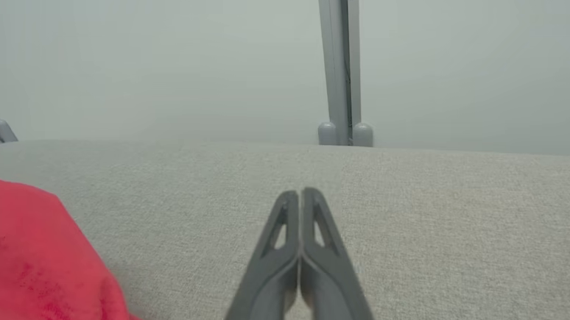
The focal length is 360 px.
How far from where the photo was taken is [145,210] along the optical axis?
0.337m

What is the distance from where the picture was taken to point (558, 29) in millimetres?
538

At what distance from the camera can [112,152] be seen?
479 mm

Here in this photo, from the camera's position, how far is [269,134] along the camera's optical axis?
0.812 meters

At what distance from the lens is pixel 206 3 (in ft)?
2.282

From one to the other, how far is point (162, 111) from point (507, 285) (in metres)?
0.811

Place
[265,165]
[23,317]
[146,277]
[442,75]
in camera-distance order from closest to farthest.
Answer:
[23,317]
[146,277]
[265,165]
[442,75]

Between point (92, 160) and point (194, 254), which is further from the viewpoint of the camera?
point (92, 160)

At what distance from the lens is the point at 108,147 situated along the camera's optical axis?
0.488 metres

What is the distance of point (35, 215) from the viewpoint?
20.5 cm

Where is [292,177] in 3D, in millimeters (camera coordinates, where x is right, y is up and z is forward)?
(6, -17, 360)

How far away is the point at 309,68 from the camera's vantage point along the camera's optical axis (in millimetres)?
708

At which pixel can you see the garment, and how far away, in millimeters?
[7,256], 185 millimeters

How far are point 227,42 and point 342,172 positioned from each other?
47.6 centimetres

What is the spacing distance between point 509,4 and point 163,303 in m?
0.616

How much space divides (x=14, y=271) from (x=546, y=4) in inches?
27.21

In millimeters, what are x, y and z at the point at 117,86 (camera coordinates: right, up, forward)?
(-404, 178, 876)

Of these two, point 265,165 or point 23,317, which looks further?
point 265,165
